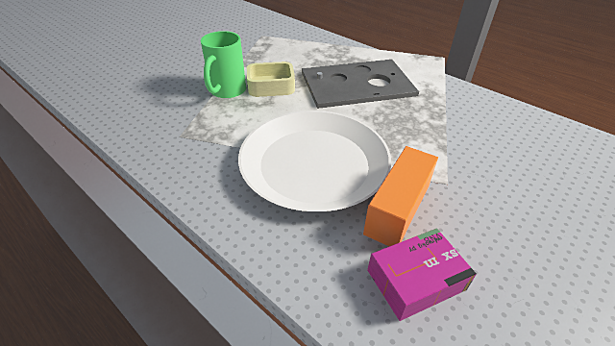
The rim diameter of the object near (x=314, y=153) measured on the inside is 215 mm.
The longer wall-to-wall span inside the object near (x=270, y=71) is 76 mm.
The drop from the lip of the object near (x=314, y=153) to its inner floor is 19 mm.
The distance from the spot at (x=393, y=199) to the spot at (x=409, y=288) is 104 mm.
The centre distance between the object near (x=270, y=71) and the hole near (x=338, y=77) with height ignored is 133 mm.
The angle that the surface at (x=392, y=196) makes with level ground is 0°.
